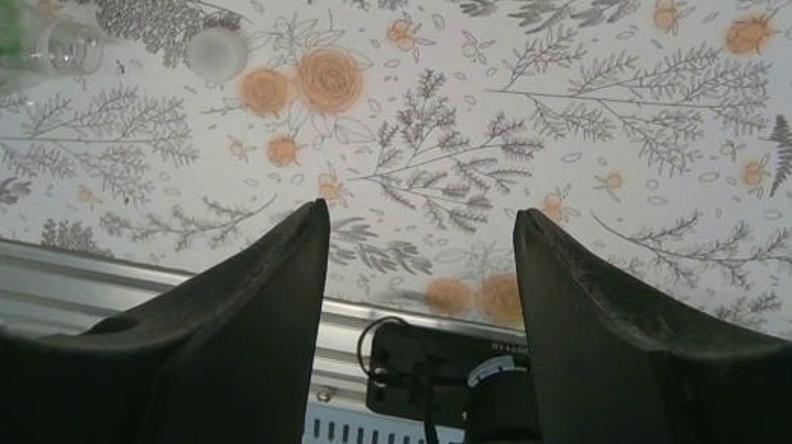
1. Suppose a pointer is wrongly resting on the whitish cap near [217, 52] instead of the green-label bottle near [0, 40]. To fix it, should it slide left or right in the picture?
left
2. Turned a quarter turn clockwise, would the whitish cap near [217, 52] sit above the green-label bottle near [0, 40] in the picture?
no
